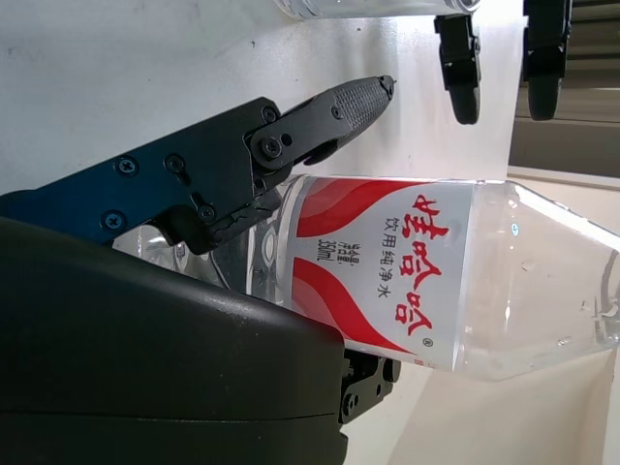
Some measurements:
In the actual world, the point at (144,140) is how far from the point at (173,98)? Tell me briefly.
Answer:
The real-world distance between the point at (144,140) and the point at (173,98) is approximately 0.020 meters.
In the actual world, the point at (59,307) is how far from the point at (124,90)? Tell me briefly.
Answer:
The real-world distance between the point at (59,307) and the point at (124,90) is approximately 0.101 meters.
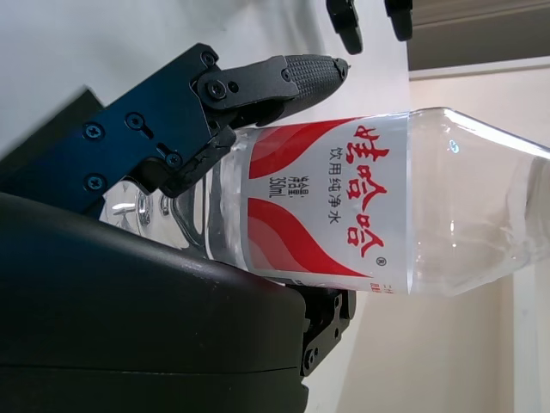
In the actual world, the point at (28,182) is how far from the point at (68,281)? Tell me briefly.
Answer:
The real-world distance between the point at (28,182) and the point at (68,281) is approximately 0.025 meters.
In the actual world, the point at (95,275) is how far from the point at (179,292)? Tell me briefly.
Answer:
The real-world distance between the point at (95,275) and the point at (179,292) is approximately 0.015 meters.
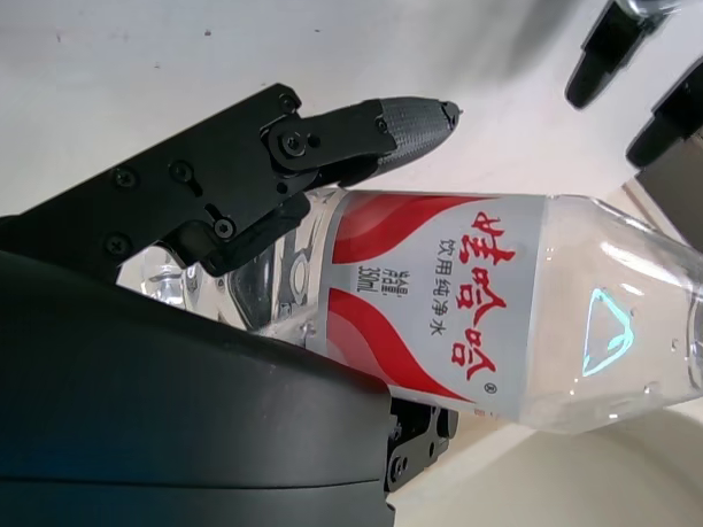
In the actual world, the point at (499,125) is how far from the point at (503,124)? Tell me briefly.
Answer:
The real-world distance between the point at (499,125) and the point at (503,124) is approximately 0.005 meters.
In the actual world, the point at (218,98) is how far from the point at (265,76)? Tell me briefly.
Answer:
The real-world distance between the point at (218,98) and the point at (265,76) is approximately 0.022 meters.
